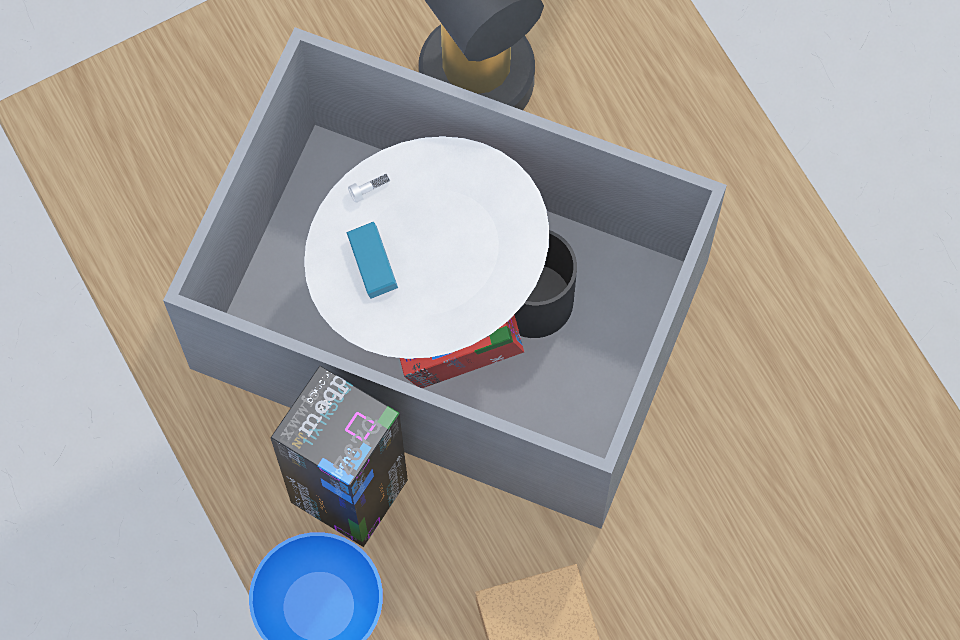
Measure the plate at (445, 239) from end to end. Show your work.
Actual span ≈ 20.3 cm
Edges: (310, 291), (543, 203)
Span in pixels = √((543 − 310)² + (291 − 203)²) = 249 px
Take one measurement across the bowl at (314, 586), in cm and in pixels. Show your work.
Actual span ≈ 10.7 cm
Edges: (250, 586), (381, 586)
Span in pixels = 381 − 250 = 131 px
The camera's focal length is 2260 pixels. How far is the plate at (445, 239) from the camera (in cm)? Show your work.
Depth = focal length × actual span ÷ span in pixels = 2260 × 20.3 ÷ 249 = 184.2 cm
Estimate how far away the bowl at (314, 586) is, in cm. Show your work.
Depth = focal length × actual span ÷ span in pixels = 2260 × 10.7 ÷ 131 = 184.6 cm
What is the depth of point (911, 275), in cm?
288.4
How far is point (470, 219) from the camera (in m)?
1.850
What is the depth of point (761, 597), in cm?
187.5
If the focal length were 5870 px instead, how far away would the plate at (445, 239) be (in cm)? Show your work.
Depth = focal length × actual span ÷ span in pixels = 5870 × 20.3 ÷ 249 = 478.6 cm
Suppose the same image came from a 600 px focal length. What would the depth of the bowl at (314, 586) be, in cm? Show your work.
Depth = focal length × actual span ÷ span in pixels = 600 × 10.7 ÷ 131 = 49.0 cm
